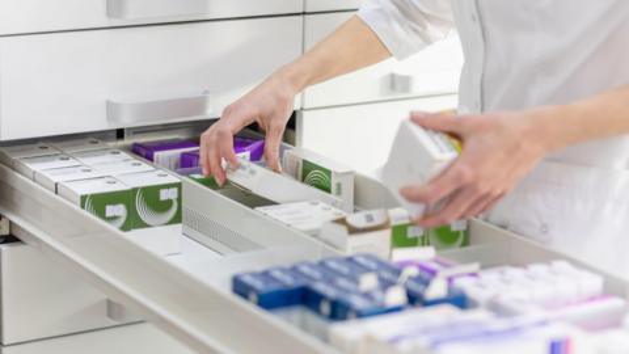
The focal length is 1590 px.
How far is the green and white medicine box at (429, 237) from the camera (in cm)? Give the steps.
Edge pixels: (391, 228), (468, 230)
True size ≈ 8.7 cm
Apparent size = √((468 − 391)² + (230 − 228)²) = 77 px
Distance from the camera = focal length × true size ÷ apparent size = 1590 × 8.7 ÷ 77 = 179.6 cm
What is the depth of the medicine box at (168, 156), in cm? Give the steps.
Edge pixels: (130, 151), (198, 145)
True size ≈ 9.0 cm
Apparent size = √((198 − 130)² + (151 − 145)²) = 68 px
Distance from the camera = focal length × true size ÷ apparent size = 1590 × 9.0 ÷ 68 = 210.4 cm
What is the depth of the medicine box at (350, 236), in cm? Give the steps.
Edge pixels: (318, 232), (391, 242)
True size ≈ 7.9 cm
Apparent size = √((391 − 318)² + (242 − 232)²) = 74 px
Distance from the camera = focal length × true size ÷ apparent size = 1590 × 7.9 ÷ 74 = 169.7 cm
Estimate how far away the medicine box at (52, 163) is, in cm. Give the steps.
Edge pixels: (17, 170), (78, 161)
True size ≈ 7.8 cm
Apparent size = √((78 − 17)² + (170 − 161)²) = 62 px
Distance from the camera = focal length × true size ÷ apparent size = 1590 × 7.8 ÷ 62 = 200.0 cm
